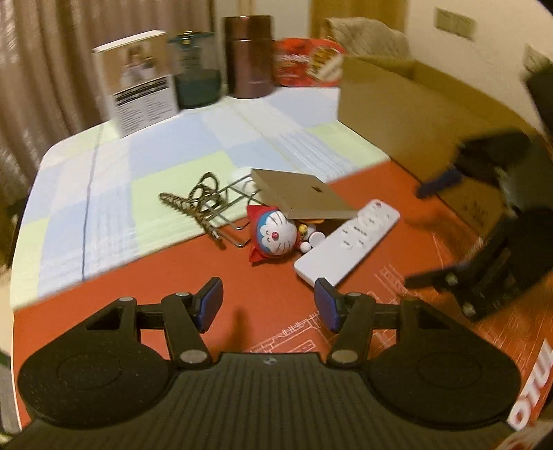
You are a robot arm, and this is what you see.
The distance from the camera to the spot at (340, 9) minus the distance to the spot at (439, 147) comes out to 303 mm.
From where the picture was taken, the spot at (423, 52) is about 731 mm away.
The distance from the camera to the spot at (374, 74) is 317 mm.
Straight-line distance, the spot at (331, 45) to the spot at (423, 52): 550 mm.
The picture puts the spot at (382, 232) at a depth of 248 mm.
The segment joining the spot at (439, 147) and the spot at (382, 232) has a length of 147 mm.
Along the camera's viewing axis, the spot at (331, 45) is 524 mm out.
